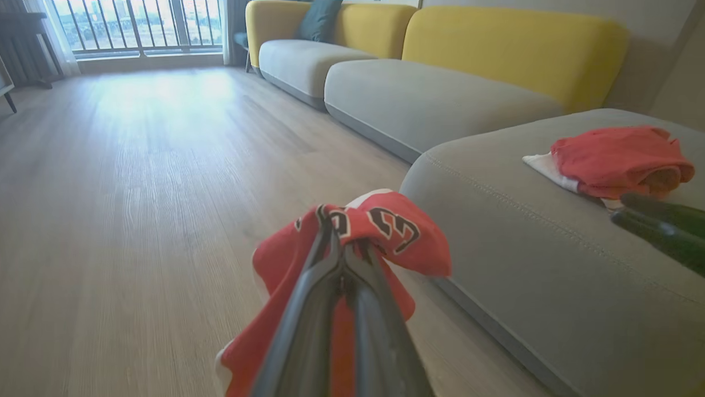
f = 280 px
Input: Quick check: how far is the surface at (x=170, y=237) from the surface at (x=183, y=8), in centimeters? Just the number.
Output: 337.6
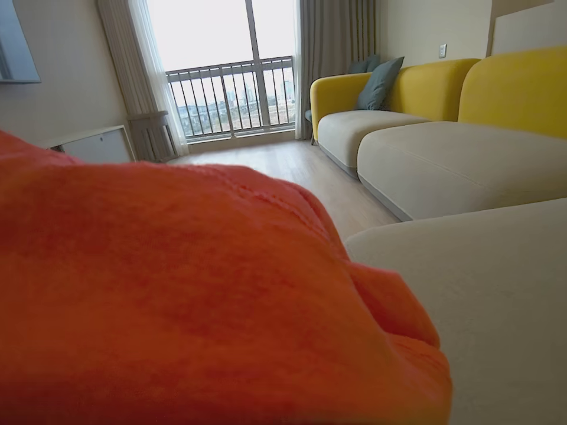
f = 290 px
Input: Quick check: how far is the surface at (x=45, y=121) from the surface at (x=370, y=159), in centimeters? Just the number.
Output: 233.9
